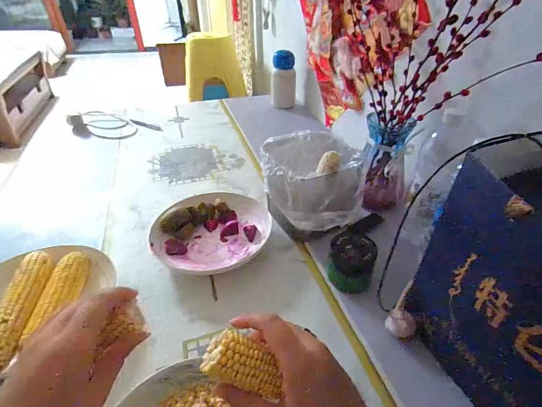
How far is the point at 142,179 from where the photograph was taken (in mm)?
773

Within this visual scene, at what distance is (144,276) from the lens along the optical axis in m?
0.532

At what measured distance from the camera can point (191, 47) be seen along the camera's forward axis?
1474mm

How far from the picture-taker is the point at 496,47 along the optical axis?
440 mm

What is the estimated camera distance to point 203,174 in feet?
2.588

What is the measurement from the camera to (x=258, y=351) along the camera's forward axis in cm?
28.7

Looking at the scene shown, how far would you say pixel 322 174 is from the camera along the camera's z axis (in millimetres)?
498

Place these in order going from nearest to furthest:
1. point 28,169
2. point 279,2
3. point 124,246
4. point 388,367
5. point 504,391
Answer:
point 504,391
point 388,367
point 124,246
point 28,169
point 279,2

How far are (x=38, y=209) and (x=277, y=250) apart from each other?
1.604ft

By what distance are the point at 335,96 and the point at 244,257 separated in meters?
0.585

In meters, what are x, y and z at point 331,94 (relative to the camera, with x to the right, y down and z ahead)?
(0.180, -0.319, 0.932)

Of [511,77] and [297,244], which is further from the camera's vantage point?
[297,244]

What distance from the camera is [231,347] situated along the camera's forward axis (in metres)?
0.280

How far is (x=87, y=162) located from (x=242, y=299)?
0.584 meters

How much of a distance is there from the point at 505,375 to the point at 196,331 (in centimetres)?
36.0

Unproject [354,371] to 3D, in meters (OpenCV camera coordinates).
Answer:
(0.106, 0.214, 0.402)

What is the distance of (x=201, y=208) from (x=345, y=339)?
33.9 cm

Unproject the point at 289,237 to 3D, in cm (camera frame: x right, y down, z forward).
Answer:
(3.6, 6.4, 60.1)

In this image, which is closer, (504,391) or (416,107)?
(504,391)

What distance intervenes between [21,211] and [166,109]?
1.929ft

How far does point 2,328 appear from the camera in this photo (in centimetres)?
39.6

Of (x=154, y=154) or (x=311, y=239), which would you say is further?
(x=154, y=154)

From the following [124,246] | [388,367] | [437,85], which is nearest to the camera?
[388,367]
